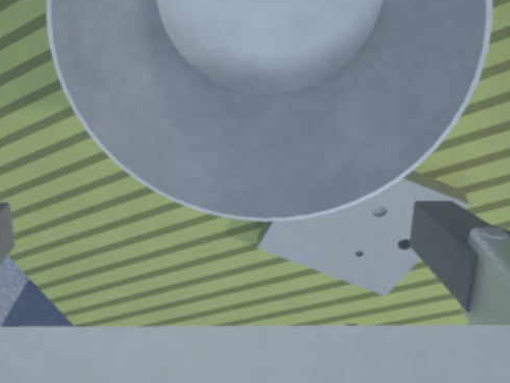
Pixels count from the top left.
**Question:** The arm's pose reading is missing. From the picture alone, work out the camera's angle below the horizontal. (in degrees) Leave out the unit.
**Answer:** 51

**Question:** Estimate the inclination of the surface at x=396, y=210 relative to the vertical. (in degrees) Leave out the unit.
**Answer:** 90

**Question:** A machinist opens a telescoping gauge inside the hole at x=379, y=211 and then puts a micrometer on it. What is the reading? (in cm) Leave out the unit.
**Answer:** 1.2

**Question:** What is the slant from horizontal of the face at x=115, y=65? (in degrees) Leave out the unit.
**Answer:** 78

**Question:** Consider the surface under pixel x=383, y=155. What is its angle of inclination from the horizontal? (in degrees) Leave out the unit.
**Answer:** 86

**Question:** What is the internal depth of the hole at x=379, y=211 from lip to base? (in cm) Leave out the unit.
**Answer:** 0.3

